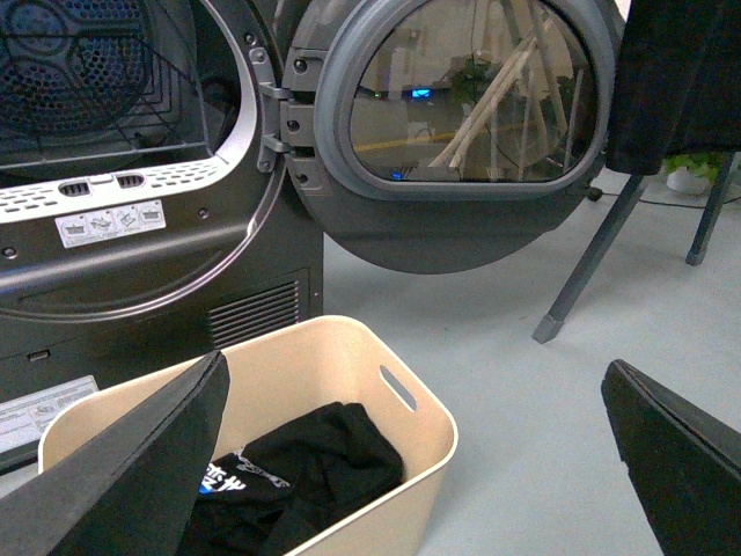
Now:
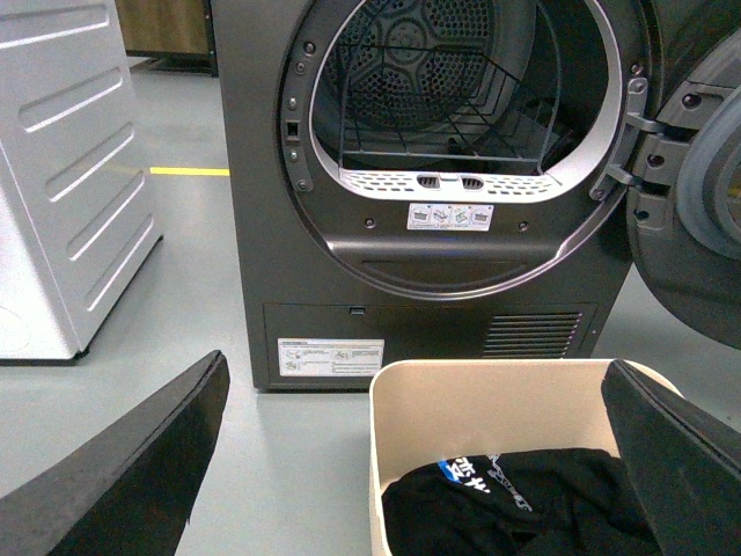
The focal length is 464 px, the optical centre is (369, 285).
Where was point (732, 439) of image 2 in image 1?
on the gripper
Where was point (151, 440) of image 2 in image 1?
on the gripper
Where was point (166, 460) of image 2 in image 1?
on the gripper
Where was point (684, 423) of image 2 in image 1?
on the gripper
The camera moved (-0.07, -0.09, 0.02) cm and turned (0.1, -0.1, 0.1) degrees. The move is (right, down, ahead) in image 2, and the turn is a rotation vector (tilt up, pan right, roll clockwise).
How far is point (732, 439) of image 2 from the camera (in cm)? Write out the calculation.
In image 1: it moves with the camera, so can't triangulate
Estimated depth ≈ 7.4 cm
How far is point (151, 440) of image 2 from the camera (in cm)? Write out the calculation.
In image 1: it moves with the camera, so can't triangulate
Estimated depth ≈ 7.0 cm
